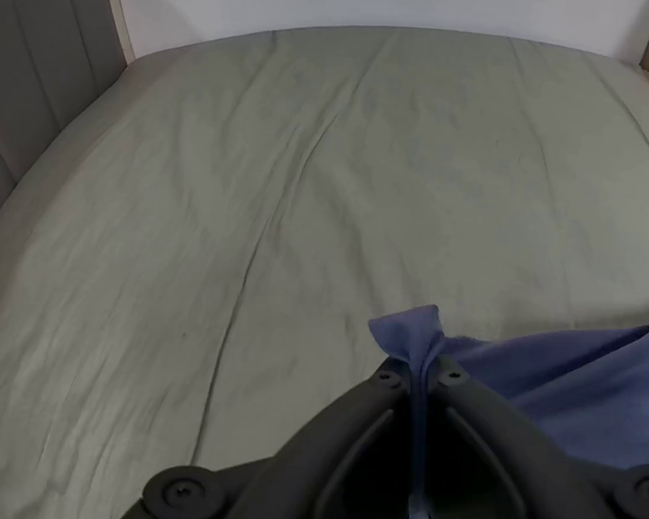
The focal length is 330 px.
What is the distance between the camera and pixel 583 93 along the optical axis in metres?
0.421

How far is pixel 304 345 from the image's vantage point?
0.238 m

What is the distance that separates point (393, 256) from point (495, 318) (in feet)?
0.315

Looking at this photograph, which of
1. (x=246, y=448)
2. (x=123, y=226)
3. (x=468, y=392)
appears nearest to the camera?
(x=468, y=392)

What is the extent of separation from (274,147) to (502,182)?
26.3cm

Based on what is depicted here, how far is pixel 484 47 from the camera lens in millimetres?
550

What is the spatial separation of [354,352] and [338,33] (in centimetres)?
69.8

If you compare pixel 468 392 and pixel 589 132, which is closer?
pixel 468 392

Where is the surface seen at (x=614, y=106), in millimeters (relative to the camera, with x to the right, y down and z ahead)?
(507, -274, 393)

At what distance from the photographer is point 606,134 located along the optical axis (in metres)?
0.342

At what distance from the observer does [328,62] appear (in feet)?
1.730

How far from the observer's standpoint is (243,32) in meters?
0.720

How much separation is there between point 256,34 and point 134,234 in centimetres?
62.7

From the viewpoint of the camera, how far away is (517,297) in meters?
0.231

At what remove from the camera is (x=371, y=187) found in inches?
12.68

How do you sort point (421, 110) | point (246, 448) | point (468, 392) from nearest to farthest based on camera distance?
1. point (468, 392)
2. point (246, 448)
3. point (421, 110)

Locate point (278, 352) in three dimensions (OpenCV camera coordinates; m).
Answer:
(-0.035, 0.067, 0.238)

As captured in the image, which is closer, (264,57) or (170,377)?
(170,377)

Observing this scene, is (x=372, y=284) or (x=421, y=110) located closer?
(x=372, y=284)

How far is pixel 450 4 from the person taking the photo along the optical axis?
596 mm

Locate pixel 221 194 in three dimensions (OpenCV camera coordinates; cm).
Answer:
(-11.0, -6.5, 34.4)

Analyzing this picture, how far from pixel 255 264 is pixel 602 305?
0.977 ft

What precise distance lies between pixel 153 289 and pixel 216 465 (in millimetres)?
159
